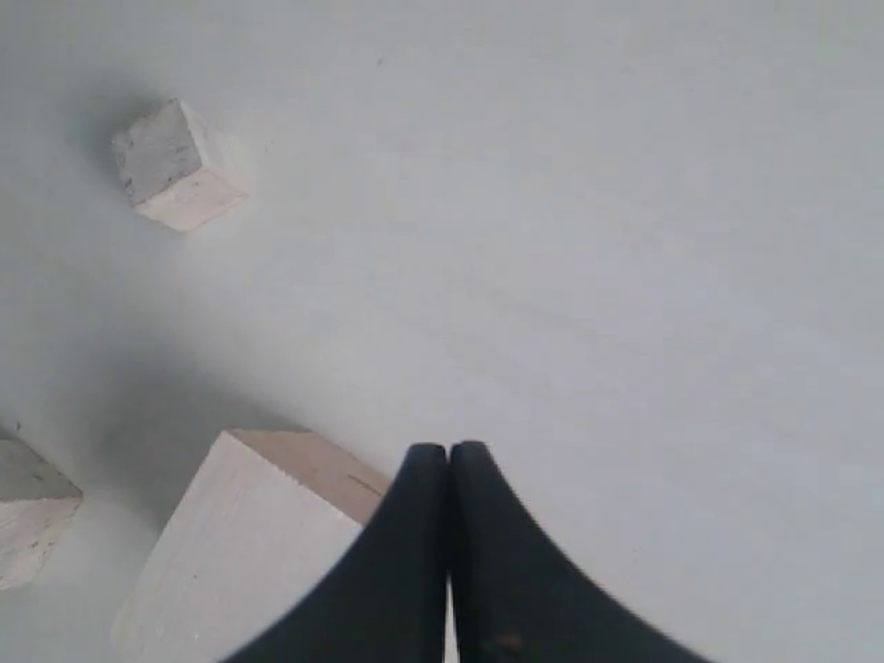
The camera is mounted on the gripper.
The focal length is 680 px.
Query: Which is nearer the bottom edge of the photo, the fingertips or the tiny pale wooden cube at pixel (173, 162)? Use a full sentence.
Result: The fingertips are nearer the bottom of the photo than the tiny pale wooden cube at pixel (173, 162).
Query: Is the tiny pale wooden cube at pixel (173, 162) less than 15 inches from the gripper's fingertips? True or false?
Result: true
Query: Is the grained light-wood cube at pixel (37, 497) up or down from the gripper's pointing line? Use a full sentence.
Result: To aim directly at the grained light-wood cube at pixel (37, 497), the end effector must shift, in its own frame, down.
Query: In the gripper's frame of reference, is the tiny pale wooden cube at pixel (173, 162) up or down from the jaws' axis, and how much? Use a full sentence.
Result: The TCP, moving up or down in the tool frame to center on the tiny pale wooden cube at pixel (173, 162), needs to go 2.6 centimeters up.
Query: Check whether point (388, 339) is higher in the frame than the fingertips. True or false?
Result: True.
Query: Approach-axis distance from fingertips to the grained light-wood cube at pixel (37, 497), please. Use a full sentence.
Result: Depth-wise, along the approach, the grained light-wood cube at pixel (37, 497) lies in front of the fingers by 16.2 centimeters.
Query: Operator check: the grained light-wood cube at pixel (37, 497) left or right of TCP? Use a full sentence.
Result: The lateral correction needed for the grained light-wood cube at pixel (37, 497) is to the left.
